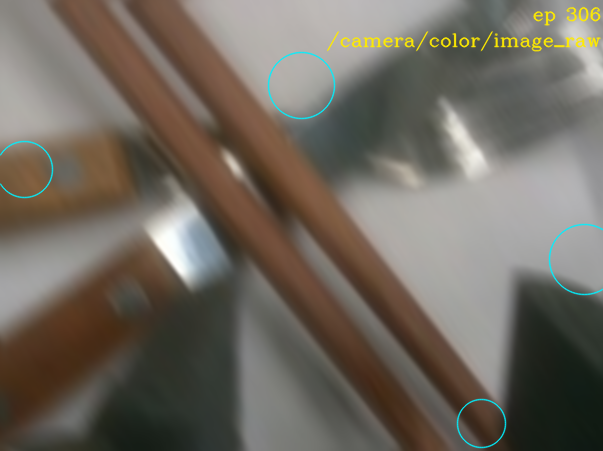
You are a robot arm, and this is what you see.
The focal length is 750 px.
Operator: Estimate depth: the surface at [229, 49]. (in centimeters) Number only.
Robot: 15.3
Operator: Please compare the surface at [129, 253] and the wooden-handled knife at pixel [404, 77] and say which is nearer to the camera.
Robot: surface at [129, 253]
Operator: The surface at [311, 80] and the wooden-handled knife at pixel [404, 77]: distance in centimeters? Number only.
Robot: 1.9
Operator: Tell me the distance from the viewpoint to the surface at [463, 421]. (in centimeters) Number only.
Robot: 13.7
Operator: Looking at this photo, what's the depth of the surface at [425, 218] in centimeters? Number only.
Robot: 15.3
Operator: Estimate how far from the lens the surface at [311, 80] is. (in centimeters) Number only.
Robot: 15.6
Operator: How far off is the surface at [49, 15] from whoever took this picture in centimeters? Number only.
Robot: 14.6
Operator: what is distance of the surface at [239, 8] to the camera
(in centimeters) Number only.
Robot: 15.6
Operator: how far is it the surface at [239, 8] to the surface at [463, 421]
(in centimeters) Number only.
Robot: 9.3
